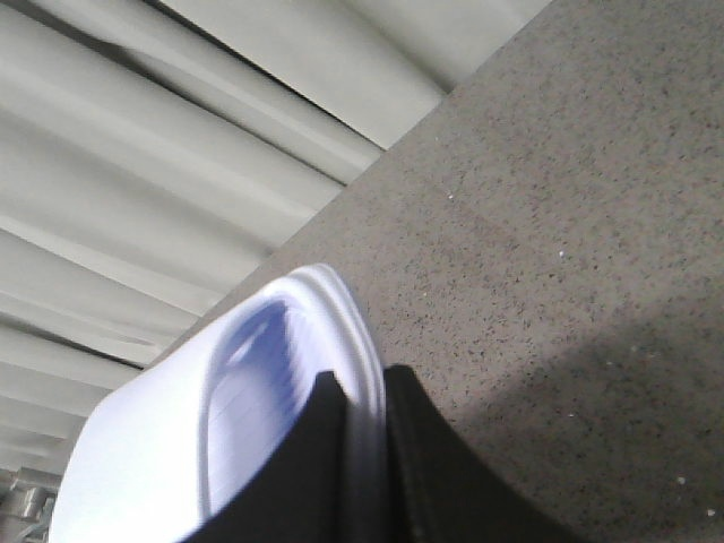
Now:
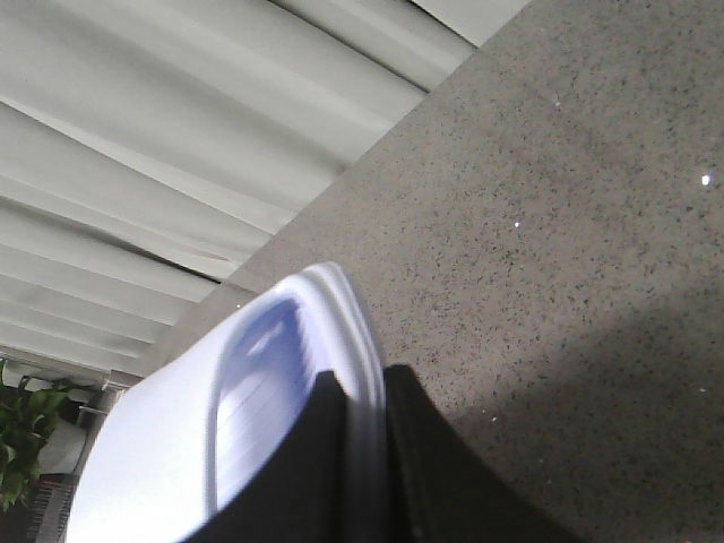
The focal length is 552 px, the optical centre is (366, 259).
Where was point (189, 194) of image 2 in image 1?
[116, 279]
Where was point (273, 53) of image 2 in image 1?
[205, 151]
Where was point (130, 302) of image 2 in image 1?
[44, 394]
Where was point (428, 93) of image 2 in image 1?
[345, 186]
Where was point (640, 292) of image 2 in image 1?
[518, 347]
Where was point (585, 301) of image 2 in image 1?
[478, 358]
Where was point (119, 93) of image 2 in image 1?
[53, 185]
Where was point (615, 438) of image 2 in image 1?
[506, 469]
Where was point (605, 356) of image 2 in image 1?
[495, 402]
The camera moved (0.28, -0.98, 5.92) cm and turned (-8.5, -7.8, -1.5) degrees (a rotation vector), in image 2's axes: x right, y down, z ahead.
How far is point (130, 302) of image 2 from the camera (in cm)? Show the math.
Same point in image 1: (44, 394)
Lens distortion: small
Corrected for the turn = (44, 394) rotated by (8.5, 7.8, 1.5) degrees = (142, 297)
Parallax in x = 142 - 130 = 12 px
Pixels from centre = 142 - 366 = -224 px
Depth = (focal length * move right - pixels from centre * move ahead) / parallax = (552 * 0.28 - (-224) * 5.92) / 12 = (154.56 - (-1326.08)) / 12 = 1480.64 / 12 = 123.4 cm
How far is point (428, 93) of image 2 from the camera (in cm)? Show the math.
Same point in image 1: (345, 186)
Lens distortion: small
Corrected for the turn = (345, 186) rotated by (8.5, 7.8, 1.5) degrees = (424, 100)
Parallax in y = 100 - 93 = 7 px, too small to triangulate
Estimated depth: about 62.5 cm
